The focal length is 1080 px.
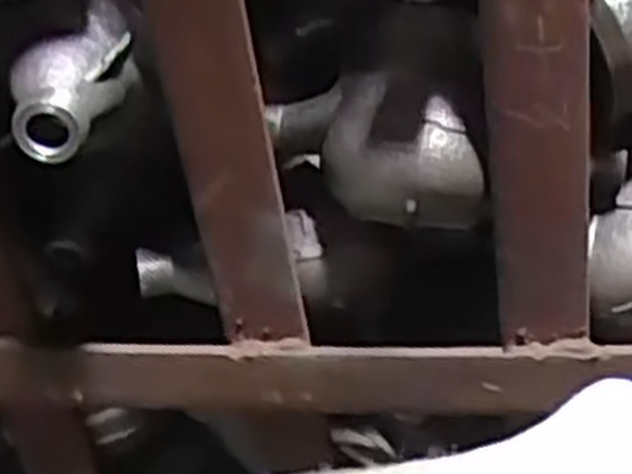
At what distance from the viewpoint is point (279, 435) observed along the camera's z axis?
1.880 feet

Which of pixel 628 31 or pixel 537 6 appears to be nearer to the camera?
pixel 537 6

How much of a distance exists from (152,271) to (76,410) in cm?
10.5

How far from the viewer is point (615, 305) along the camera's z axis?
467 mm

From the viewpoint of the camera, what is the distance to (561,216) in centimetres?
44.7

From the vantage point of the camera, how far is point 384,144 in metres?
0.429

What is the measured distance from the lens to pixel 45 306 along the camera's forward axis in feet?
1.782

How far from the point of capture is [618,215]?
0.463m

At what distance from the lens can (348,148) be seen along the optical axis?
0.442m

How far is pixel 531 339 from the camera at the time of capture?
1.586 feet

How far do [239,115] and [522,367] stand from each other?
172mm

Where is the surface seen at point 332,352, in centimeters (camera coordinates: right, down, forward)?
(0.8, 5.4, 50.1)

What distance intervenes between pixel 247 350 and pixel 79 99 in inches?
6.32

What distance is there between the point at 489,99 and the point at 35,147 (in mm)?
169

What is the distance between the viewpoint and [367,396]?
1.685 ft

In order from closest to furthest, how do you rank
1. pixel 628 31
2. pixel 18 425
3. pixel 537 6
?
pixel 537 6
pixel 628 31
pixel 18 425

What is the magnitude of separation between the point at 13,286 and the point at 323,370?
0.515 ft

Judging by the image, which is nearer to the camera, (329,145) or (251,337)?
(329,145)

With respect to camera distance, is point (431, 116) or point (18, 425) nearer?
point (431, 116)

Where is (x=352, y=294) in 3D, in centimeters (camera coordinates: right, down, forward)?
(1.7, 2.7, 50.1)

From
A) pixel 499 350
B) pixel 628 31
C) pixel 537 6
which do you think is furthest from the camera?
pixel 499 350

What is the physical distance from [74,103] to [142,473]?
1.237ft

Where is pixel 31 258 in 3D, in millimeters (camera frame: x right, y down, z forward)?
(-135, 11, 532)
